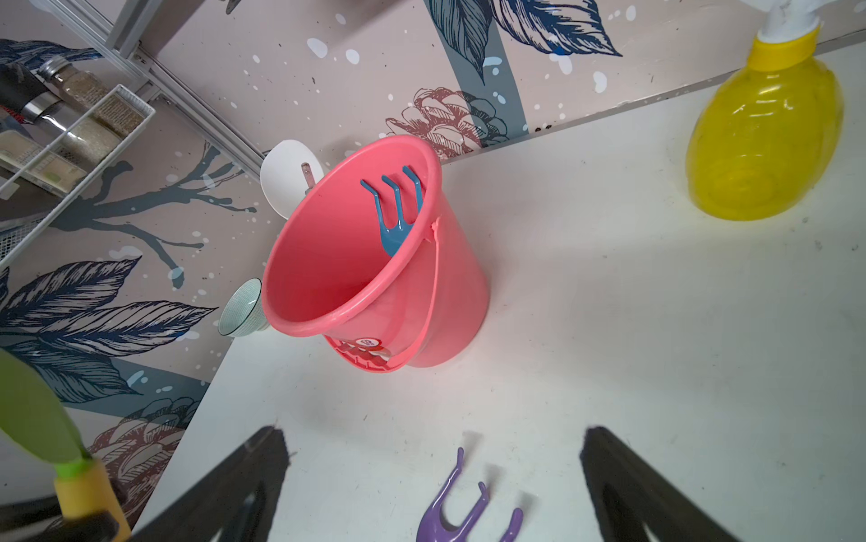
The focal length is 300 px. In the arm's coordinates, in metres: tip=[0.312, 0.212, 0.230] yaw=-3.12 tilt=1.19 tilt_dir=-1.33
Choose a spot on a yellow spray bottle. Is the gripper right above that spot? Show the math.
Yellow spray bottle: at (762, 145)
Where the gripper would land: (566, 494)
Gap right in the picture ≈ 0.204 m
Gap up in the picture ≈ 0.189 m
Picture right, in the arm's axes = (cos(yaw), sin(yaw)) = (cos(-3.12), sin(-3.12)) = (-1.000, -0.022)
Picture up, in the arm's axes = (-sin(yaw), cos(yaw)) = (0.022, -1.000)
Move = gap right × picture right + gap up × picture up = 0.204 × (-1.000, -0.022) + 0.189 × (0.022, -1.000) = (-0.200, -0.193) m
New position = tip + move = (0.312, 0.212) + (-0.200, -0.193) = (0.112, 0.019) m
Length of the move = √((-0.200)² + (-0.193)²) = 0.278 m
Lined up (within 0.02 m)? 0.278 ≥ 0.02, so no
